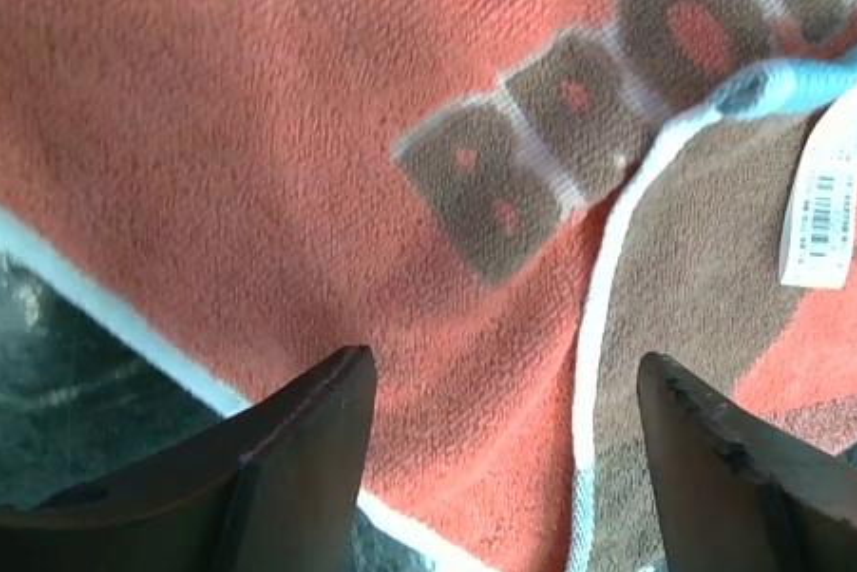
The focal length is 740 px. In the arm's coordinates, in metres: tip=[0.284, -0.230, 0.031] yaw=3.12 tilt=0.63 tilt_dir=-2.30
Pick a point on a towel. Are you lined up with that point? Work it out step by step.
Towel: at (293, 86)
Spot straight below the gripper: (465, 332)
Offset right in the image ≈ -0.032 m
Offset up in the image ≈ 0.055 m
Image right, in the arm's axes = (cos(yaw), sin(yaw)) = (cos(3.12), sin(3.12)) = (-1.000, 0.022)
Image up, in the arm's axes = (-sin(yaw), cos(yaw)) = (-0.022, -1.000)
Move = offset right × image right + offset up × image up = -0.032 × (-1.000, 0.022) + 0.055 × (-0.022, -1.000) = (0.031, -0.056) m
New position = tip + move = (0.284, -0.230) + (0.031, -0.056) = (0.315, -0.286) m
Distance to move = √(0.031² + (-0.056)²) = 0.064 m
Lined up (within 0.02 m)? 0.064 ≥ 0.02, so no
